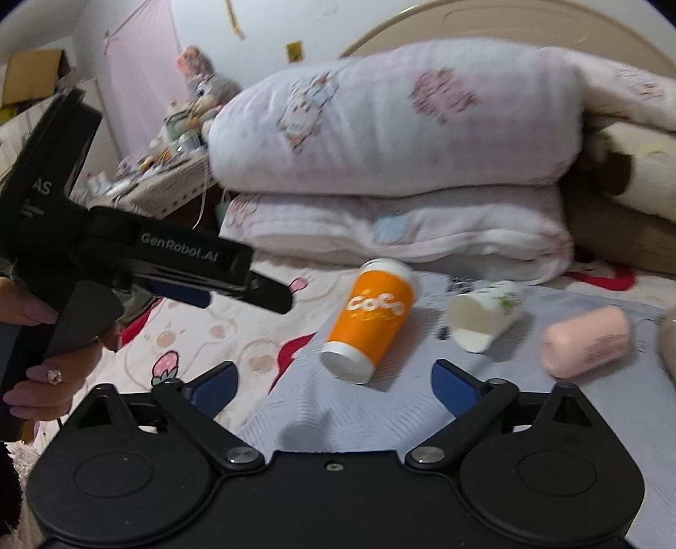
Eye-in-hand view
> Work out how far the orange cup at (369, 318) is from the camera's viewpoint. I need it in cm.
approx. 32.3 centimetres
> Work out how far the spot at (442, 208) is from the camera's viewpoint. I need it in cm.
approx. 40.6 centimetres
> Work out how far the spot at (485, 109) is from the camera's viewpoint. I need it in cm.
approx. 28.5 centimetres
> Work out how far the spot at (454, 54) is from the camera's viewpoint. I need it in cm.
approx. 29.4 centimetres
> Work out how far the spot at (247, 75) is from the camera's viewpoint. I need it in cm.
approx. 105.1 centimetres
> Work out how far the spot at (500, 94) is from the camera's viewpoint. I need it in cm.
approx. 27.0 centimetres
